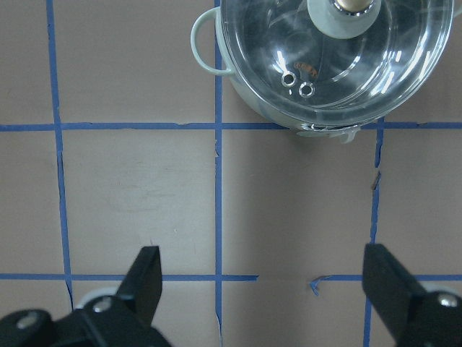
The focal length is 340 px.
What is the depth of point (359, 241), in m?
0.520
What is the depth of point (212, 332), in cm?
54.3
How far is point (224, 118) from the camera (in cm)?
49.6
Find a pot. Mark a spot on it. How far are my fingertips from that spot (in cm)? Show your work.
Where the fingertips would meet: at (261, 254), depth ≈ 15.9 cm
Pot: at (274, 108), depth ≈ 36.2 cm
Ahead = object depth - fingertip depth = 36.2 - 15.9 = 20.3 cm
Right of the fingertips ≈ 2.9 cm
Down from the fingertips ≈ -10.7 cm
Distance = √(ahead² + right² + down²) = √(20.3² + 2.9² + (-10.7)²) = 23.1 cm
